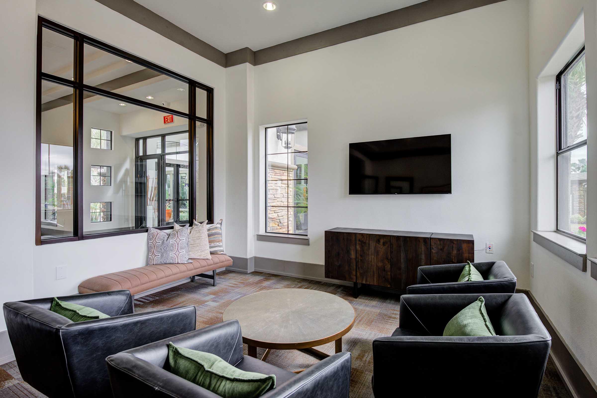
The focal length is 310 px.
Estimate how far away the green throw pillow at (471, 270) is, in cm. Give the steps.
Edge pixels: (457, 279), (483, 279)
Physical span ~ 17.7 cm
Span in pixels = 483 - 457 = 26 px
Distance from the camera = focal length * physical span / span in pixels = 310 * 17.7 / 26 = 211.0 cm
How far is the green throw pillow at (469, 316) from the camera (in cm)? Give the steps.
Edge pixels: (442, 334), (496, 334)
Physical span ~ 25.2 cm
Span in pixels = 496 - 442 = 54 px
Distance from the camera = focal length * physical span / span in pixels = 310 * 25.2 / 54 = 144.7 cm
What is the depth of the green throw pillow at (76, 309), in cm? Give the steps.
Edge pixels: (52, 300), (109, 317)
Physical span ~ 30.2 cm
Span in pixels = sqrt((109 - 52)**2 + (317 - 300)**2) = 59 px
Distance from the camera = focal length * physical span / span in pixels = 310 * 30.2 / 59 = 158.7 cm
